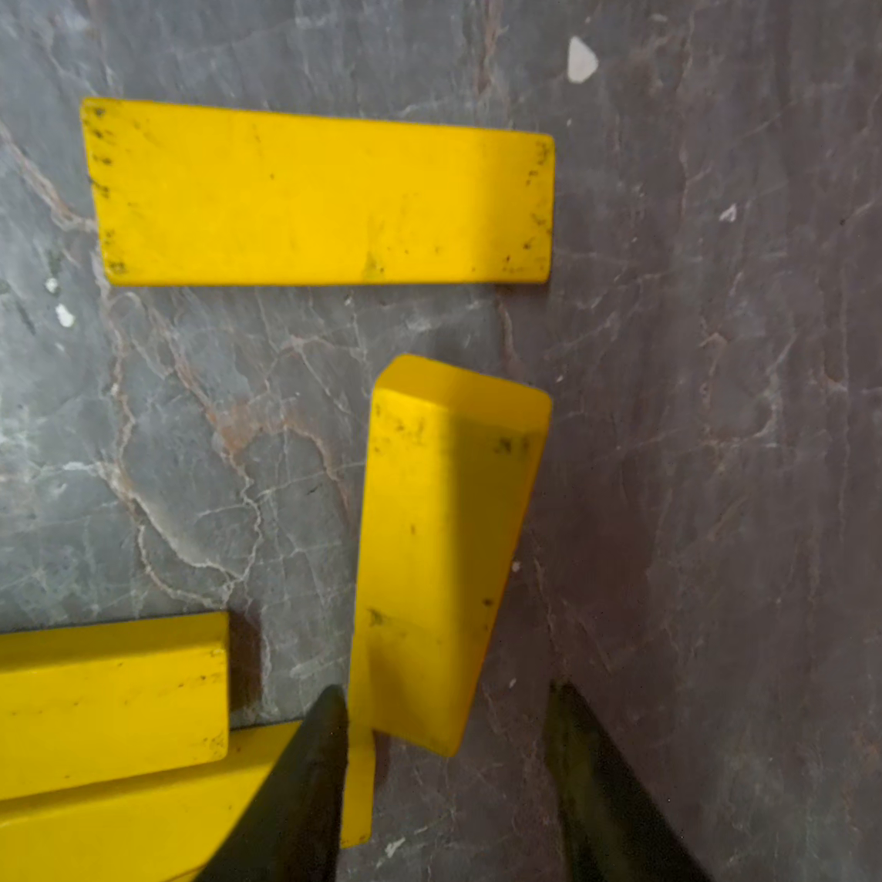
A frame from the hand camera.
Query: What depth would a depth sensor at the camera report for the outermost yellow plank at x=235, y=196? Answer in inches. No need to be exact. Number only.
Result: 4
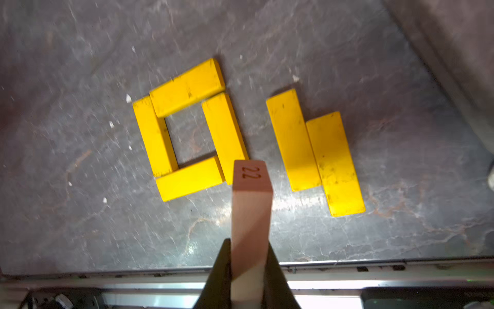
Query: What depth would a depth sensor at the camera report for the outer yellow plank at x=199, y=176? Answer in inches. No need to be exact. Number only.
Result: 8
